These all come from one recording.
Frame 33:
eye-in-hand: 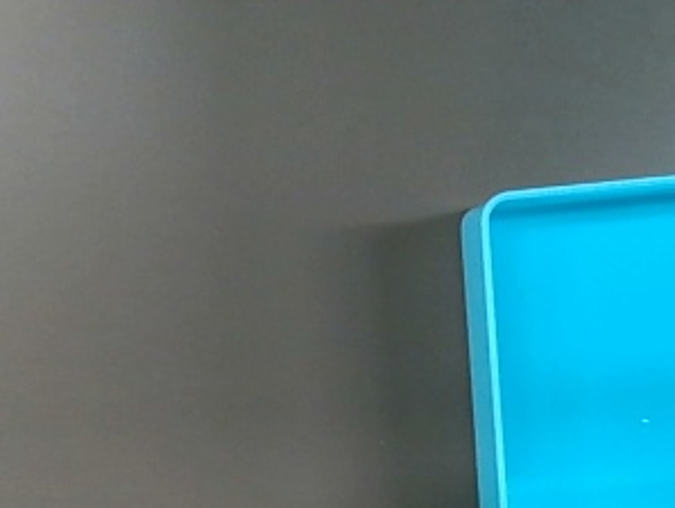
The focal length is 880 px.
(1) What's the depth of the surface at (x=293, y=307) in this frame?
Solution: approximately 551 millimeters
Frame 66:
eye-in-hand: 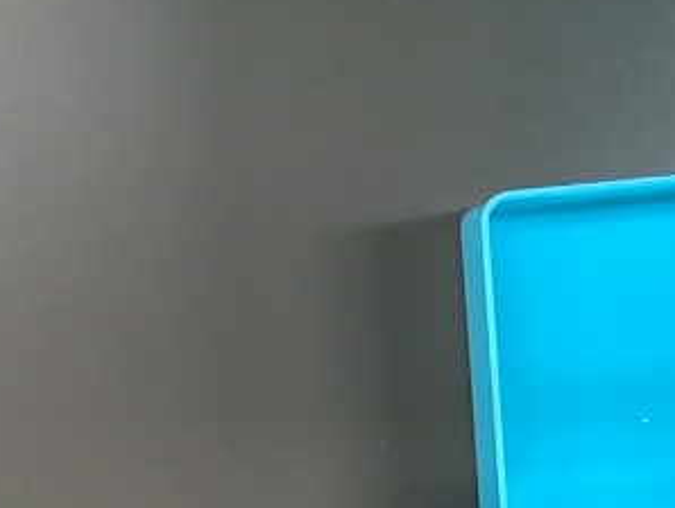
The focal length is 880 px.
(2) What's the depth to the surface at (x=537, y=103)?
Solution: approximately 553 millimeters
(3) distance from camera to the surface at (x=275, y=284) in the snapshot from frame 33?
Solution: approximately 549 millimeters
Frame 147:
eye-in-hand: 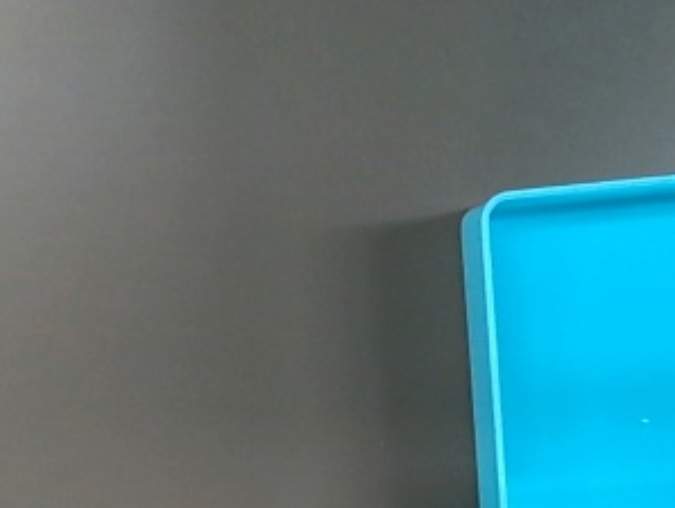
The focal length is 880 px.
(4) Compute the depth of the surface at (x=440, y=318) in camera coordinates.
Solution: approximately 556 millimeters
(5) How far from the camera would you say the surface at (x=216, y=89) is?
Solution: approximately 541 millimeters
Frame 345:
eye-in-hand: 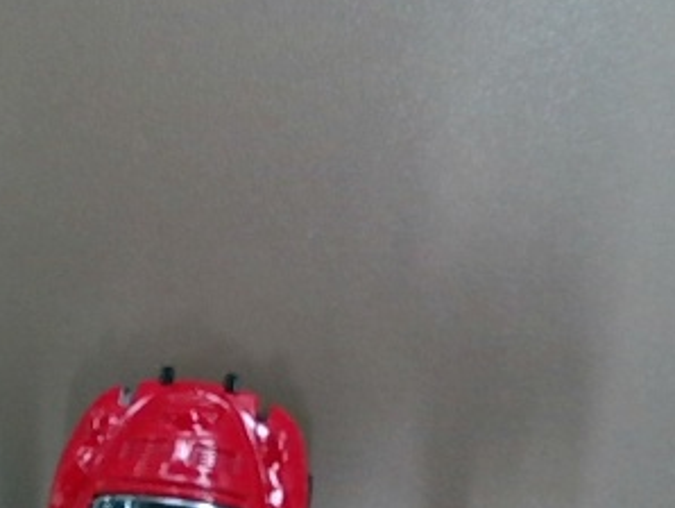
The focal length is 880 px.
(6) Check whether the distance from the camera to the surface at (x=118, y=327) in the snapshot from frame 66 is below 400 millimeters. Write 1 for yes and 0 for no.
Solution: 0
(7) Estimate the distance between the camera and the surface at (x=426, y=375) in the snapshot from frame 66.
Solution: approximately 558 millimeters
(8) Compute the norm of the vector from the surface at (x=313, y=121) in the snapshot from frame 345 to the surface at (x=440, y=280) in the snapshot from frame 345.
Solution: approximately 36 millimeters
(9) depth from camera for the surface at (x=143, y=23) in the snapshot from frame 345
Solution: approximately 156 millimeters
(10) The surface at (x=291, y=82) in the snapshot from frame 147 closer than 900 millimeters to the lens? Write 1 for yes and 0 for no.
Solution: 1
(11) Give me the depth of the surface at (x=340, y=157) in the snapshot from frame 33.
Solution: approximately 547 millimeters
